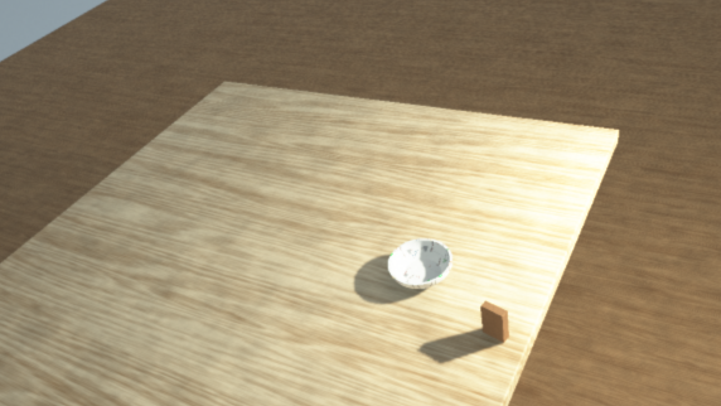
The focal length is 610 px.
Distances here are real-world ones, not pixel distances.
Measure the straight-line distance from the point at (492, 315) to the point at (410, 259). Roughly 20.9 cm
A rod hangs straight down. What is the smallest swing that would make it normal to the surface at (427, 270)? Roughly 0 degrees
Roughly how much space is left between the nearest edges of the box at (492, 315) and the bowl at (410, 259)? Roughly 9.8 cm
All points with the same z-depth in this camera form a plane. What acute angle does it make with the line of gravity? Roughly 38 degrees
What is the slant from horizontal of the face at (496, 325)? Roughly 90 degrees
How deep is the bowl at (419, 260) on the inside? Roughly 2.6 cm
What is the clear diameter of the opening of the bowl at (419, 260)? Roughly 9.5 cm
